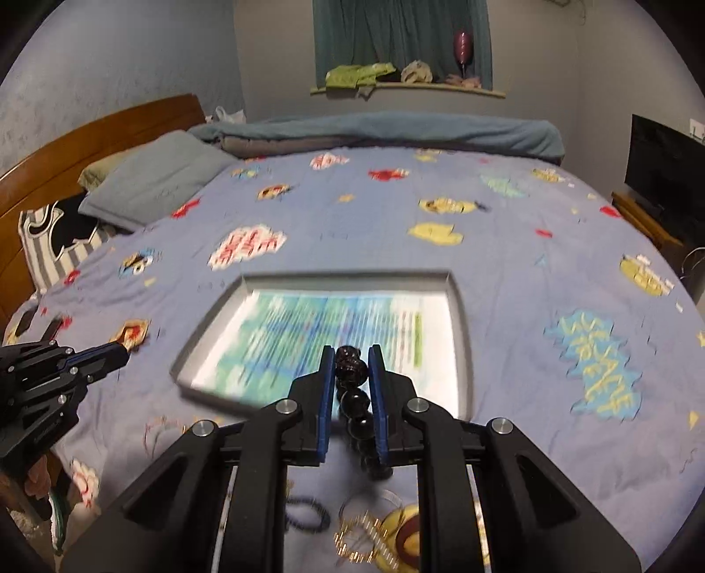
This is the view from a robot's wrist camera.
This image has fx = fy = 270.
Taking depth into account, what's the distance between the surface at (297, 305) and the surface at (394, 396)?
Options: 7 inches | 11 inches
11 inches
is the surface at (394, 396) closer than 2 inches to the camera
Options: Yes | No
No
Is the surface at (377, 342) further away from the camera than the surface at (484, 193)?
Options: No | Yes
No
What's the camera depth reading for the surface at (297, 305)?
Options: 3 inches | 5 inches | 8 inches | 14 inches
14 inches
i need the depth for the surface at (454, 220)
Options: 41 inches | 19 inches
19 inches
